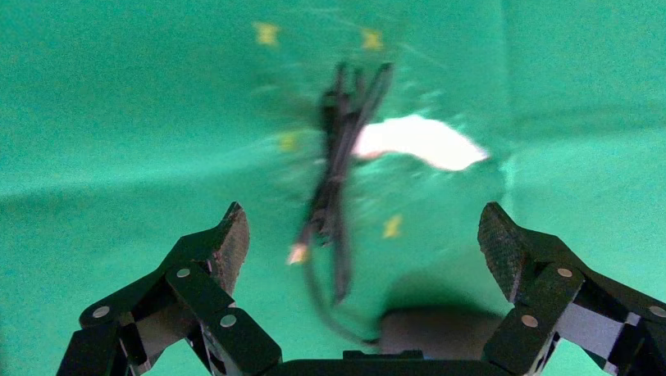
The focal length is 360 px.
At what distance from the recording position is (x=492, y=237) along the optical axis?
13.5 centimetres

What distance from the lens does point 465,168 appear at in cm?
24.6

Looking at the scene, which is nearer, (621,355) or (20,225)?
(621,355)

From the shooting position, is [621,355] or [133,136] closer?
[621,355]

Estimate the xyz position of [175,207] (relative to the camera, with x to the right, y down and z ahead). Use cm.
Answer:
(-9.7, 1.2, 22.1)

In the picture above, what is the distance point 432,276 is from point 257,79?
0.18m

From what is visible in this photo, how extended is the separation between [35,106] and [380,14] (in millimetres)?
216

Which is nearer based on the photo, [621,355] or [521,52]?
[621,355]

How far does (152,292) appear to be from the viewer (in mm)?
97

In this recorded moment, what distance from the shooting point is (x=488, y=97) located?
24.6 centimetres

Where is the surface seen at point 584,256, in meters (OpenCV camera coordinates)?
(0.190, 0.052, 0.264)

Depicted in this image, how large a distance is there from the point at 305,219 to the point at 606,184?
226 mm

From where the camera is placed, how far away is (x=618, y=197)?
0.870 ft

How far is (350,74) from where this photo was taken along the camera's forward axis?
0.23m

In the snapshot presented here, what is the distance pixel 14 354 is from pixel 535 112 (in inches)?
14.54

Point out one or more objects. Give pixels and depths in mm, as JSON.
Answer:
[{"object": "dark mouse", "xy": [435, 329], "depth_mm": 244}]

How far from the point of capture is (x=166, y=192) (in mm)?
220

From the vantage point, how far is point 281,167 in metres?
0.23
